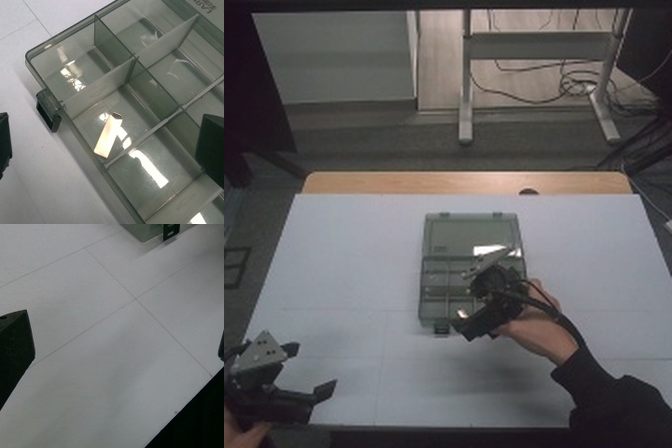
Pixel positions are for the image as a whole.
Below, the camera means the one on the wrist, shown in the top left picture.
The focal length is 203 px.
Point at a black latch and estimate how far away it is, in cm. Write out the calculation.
Position in the image: (49, 111)
Edges: (39, 92), (59, 123)
Size in pixels = √((59 − 39)² + (123 − 92)²) = 37 px
True size ≈ 2.6 cm
Depth = focal length × true size / size in pixels = 203 × 2.6 / 37 = 14.3 cm
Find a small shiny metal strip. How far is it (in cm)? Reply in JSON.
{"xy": [107, 136], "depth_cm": 16.2}
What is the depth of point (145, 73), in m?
0.142
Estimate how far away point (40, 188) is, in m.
0.157
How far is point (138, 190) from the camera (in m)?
0.154
